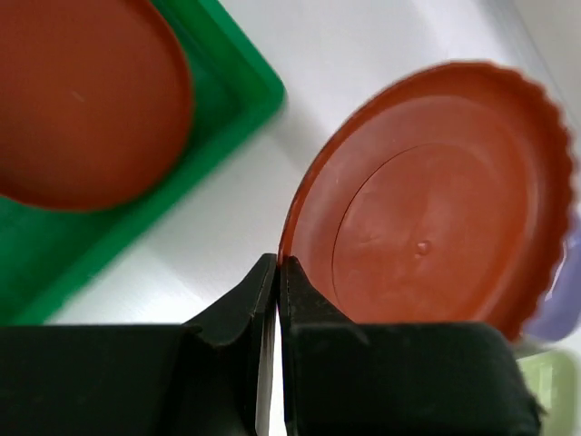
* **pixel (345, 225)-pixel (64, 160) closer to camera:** Pixel (345, 225)
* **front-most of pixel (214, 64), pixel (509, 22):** Pixel (214, 64)
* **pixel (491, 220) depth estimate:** 0.163 meters
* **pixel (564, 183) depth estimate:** 0.163 meters
